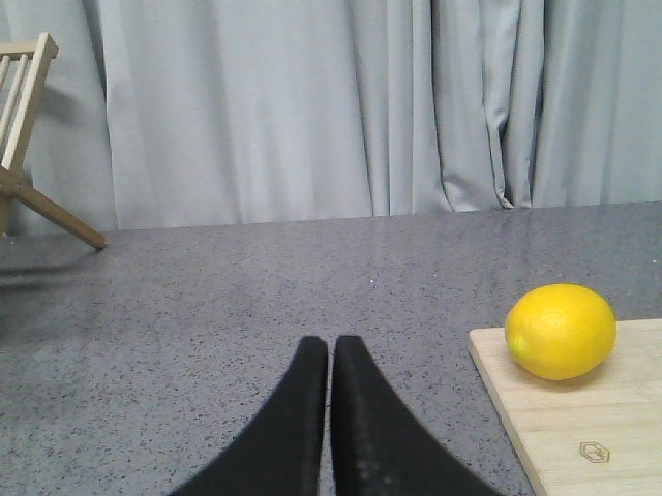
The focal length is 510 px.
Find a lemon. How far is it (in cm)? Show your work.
Location: (562, 324)
Endpoints: (554, 284), (567, 378)
Apparent size = √((567 - 554)² + (378 - 284)²) = 95 px
Physical size ≈ 6.6 cm
Depth = focal length × physical size / apparent size = 510 × 6.6 / 95 = 35.4 cm
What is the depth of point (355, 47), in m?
0.687
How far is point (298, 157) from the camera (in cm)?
73.0
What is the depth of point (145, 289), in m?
0.584
